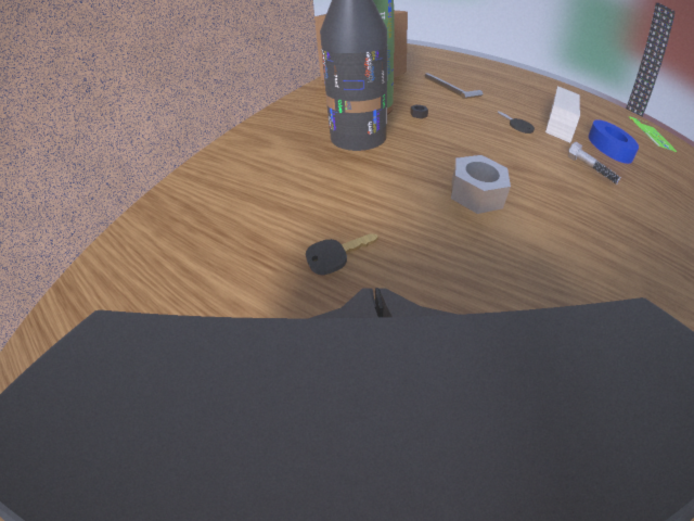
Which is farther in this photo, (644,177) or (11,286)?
(11,286)

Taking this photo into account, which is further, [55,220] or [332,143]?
[55,220]

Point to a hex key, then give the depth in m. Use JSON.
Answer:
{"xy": [452, 88], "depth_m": 0.339}

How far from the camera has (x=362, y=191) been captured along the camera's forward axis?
225 millimetres

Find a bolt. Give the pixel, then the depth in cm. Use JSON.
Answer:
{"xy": [591, 162], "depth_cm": 23.2}

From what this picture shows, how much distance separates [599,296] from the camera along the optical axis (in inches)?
6.16

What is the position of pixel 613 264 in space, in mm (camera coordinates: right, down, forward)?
(184, 3, 171)

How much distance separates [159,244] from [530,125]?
364mm

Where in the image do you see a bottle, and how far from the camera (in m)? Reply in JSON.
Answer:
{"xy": [355, 74], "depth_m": 0.207}

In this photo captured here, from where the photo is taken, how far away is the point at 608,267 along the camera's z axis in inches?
6.66

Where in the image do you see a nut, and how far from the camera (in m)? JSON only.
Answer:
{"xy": [476, 190], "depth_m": 0.194}

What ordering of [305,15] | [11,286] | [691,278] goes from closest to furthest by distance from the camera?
[691,278] → [11,286] → [305,15]

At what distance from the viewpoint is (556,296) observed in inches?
6.30

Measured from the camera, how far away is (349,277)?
178 mm

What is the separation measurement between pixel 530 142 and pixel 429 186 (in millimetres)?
141

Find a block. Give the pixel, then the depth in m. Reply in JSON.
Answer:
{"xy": [564, 114], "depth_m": 0.255}

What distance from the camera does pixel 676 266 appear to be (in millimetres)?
163

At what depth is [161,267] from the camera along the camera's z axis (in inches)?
7.51

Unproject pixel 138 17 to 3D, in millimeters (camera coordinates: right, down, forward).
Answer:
(-281, -326, 282)

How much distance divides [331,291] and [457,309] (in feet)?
0.222

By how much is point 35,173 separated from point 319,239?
38.5 cm

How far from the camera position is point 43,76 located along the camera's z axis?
21.4 centimetres
